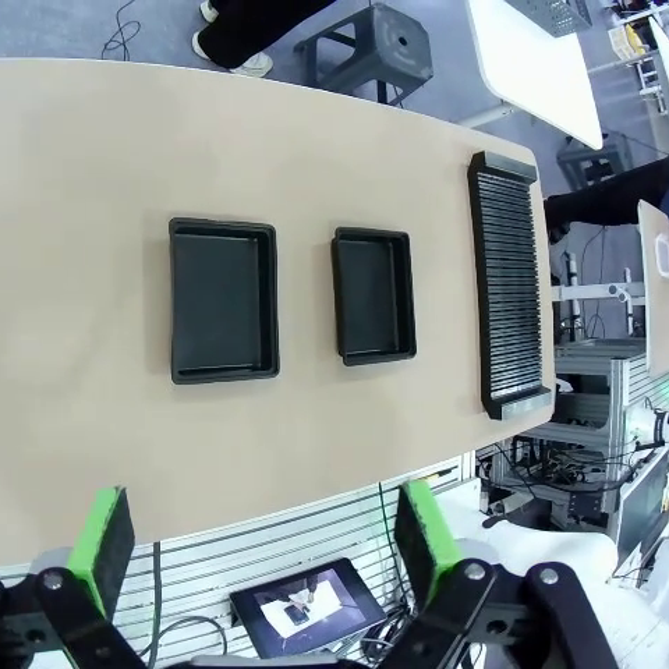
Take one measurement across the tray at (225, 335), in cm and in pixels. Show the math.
Physical size ≈ 18.8 cm
Edge pixels: (223, 223), (225, 380)
Apparent size = √((225 − 223)² + (380 − 223)²) = 157 px
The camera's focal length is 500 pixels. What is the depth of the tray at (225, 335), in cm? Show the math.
Depth = focal length × physical size / apparent size = 500 × 18.8 / 157 = 59.9 cm
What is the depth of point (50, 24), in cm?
124.1
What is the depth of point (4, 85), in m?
0.478
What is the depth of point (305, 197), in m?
0.670
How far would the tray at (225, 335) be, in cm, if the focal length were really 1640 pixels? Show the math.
Depth = focal length × physical size / apparent size = 1640 × 18.8 / 157 = 196.4 cm
